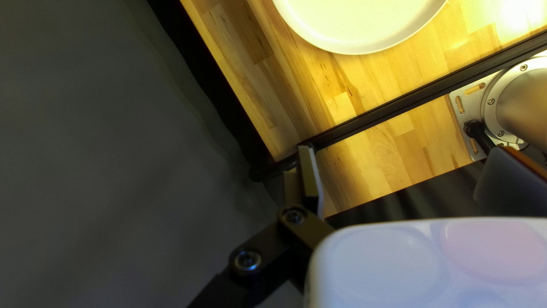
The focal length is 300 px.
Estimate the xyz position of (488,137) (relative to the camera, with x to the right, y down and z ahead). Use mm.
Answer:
(327, -38, 456)

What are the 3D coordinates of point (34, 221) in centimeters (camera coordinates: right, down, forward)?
(-19.7, 5.0, 25.3)

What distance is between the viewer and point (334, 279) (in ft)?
0.217

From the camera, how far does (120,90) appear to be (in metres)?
0.403

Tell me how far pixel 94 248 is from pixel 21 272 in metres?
0.060

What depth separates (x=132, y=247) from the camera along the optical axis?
32.4 centimetres

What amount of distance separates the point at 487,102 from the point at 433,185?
150 mm

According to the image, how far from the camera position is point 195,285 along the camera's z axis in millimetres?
382

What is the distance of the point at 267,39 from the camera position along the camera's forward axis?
1.440 feet

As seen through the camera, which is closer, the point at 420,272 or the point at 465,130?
the point at 420,272

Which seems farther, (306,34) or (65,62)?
(306,34)

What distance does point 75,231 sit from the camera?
27.8 centimetres

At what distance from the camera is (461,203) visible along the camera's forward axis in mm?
517

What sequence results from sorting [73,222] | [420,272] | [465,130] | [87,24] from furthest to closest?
[465,130] → [87,24] → [73,222] → [420,272]

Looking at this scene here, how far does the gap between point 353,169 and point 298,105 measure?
14.6 cm

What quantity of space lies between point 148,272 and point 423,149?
0.434 meters

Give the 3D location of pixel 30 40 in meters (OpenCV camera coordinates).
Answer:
(-0.249, -0.125, 0.313)

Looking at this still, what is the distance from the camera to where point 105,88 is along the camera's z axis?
38.1cm

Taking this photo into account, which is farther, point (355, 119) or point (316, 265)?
point (355, 119)

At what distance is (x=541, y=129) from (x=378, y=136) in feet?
0.639

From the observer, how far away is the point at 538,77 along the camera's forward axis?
1.214ft

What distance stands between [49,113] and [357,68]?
387 millimetres

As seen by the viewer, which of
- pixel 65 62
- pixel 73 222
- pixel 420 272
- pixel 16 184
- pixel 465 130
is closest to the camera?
pixel 420 272
